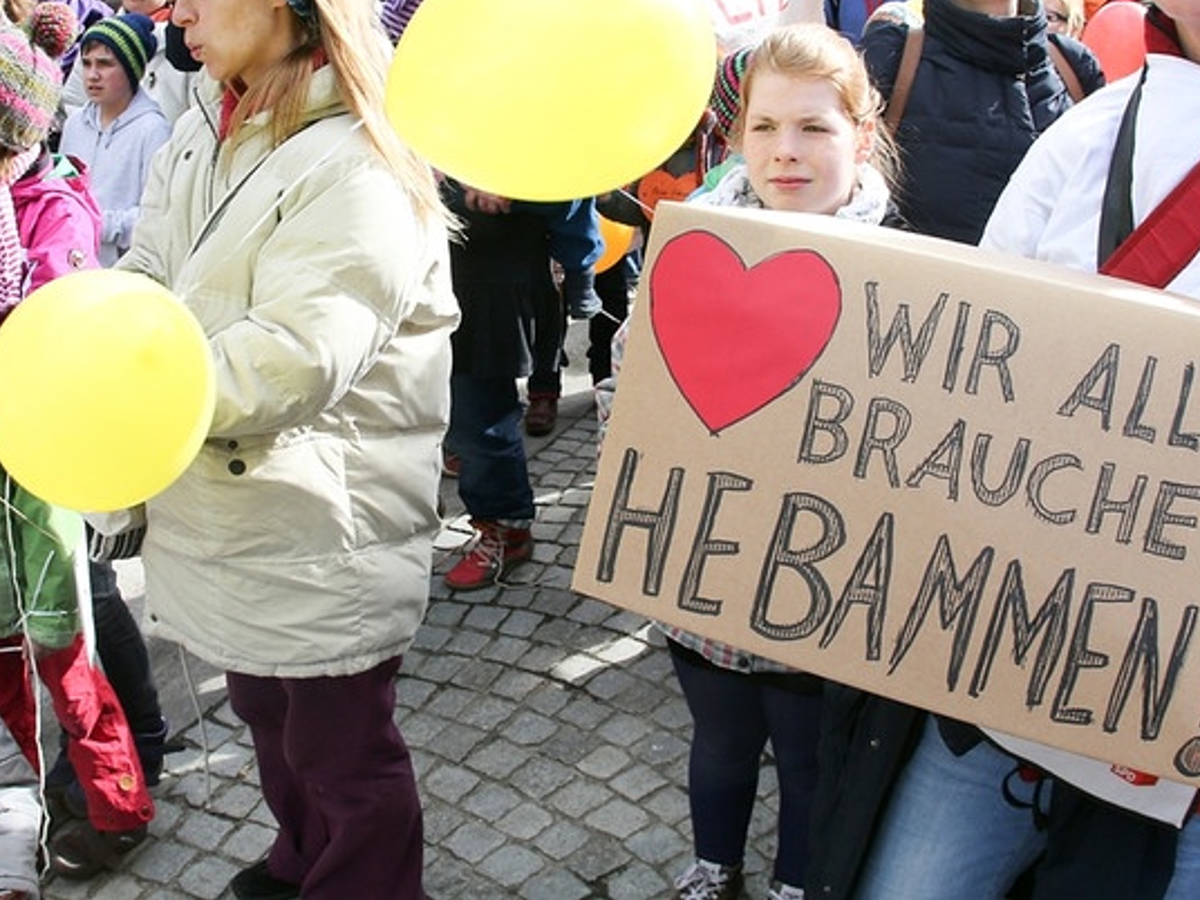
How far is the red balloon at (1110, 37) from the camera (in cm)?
417.2
